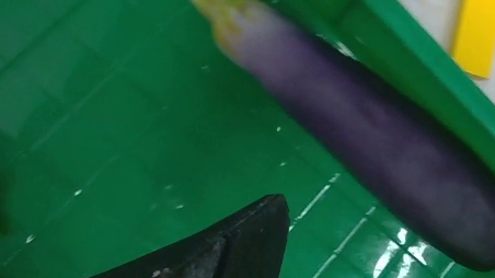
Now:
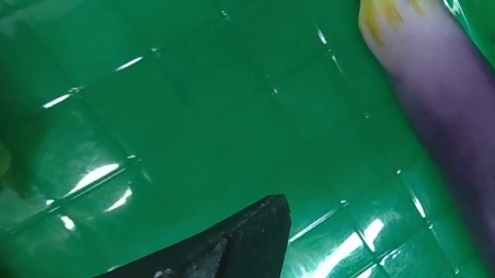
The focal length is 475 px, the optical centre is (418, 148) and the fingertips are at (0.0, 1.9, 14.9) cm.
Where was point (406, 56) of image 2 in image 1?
[254, 57]
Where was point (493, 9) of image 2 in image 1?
[319, 0]
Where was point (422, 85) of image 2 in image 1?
[273, 75]
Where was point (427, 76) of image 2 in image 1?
[274, 67]
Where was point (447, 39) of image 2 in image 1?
[279, 35]
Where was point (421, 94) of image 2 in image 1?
[276, 82]
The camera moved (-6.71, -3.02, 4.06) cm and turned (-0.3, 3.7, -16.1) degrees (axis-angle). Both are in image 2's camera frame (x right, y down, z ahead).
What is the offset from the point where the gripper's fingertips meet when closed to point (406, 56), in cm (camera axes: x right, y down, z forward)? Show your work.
Same point in image 1: (254, 57)
Lens distortion: small
With the camera's turn undone = (254, 57) rotated by (0.3, -3.7, 16.1) degrees = (252, 5)
Parallax in x = 252 - 406 = -154 px
Pixels from centre = 252 - 418 = -166 px
Depth = (focal length * move right - pixels from centre * move ahead) / parallax = (475 * (-6.71) - (-166) * 4.06) / (-154) = (-3187.25 - (-673.96)) / (-154) = -2513.29 / (-154) = 16.3 cm
Right of the camera = (x - centre x) * depth / focal length = (406 - 418) * 16.3 / 475 = -0.4 cm
Down from the camera = (y - centre y) * depth / focal length = (56 - 148) * 16.3 / 475 = -3.2 cm
Offset = (right, down, depth) - fingertips = (-0.4, -3.2, 16.3) - (0.0, 1.9, 14.9) = (-0.4, -5.1, 1.4) cm
Would closing now pinch that exact spot? no
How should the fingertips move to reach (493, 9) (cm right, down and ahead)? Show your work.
Same point in image 1: (319, 0)
Lens distortion: small
With the camera's turn undone = (319, 0) rotated by (0.3, -3.7, 16.1) degrees = (333, -31)
Parallax in x = 333 - 493 = -160 px
Pixels from centre = 333 - 418 = -85 px
Depth = (focal length * move right - pixels from centre * move ahead) / parallax = (475 * (-6.71) - (-85) * 4.06) / (-160) = (-3187.25 - (-345.1)) / (-160) = -2842.15 / (-160) = 17.8 cm
Right of the camera = (x - centre x) * depth / focal length = (493 - 418) * 17.8 / 475 = 2.8 cm
Down from the camera = (y - centre y) * depth / focal length = (9 - 148) * 17.8 / 475 = -5.2 cm
Offset = (right, down, depth) - fingertips = (2.8, -5.2, 17.8) - (0.0, 1.9, 14.9) = (2.8, -7.1, 2.9) cm
Would closing now pinch that exact spot? no
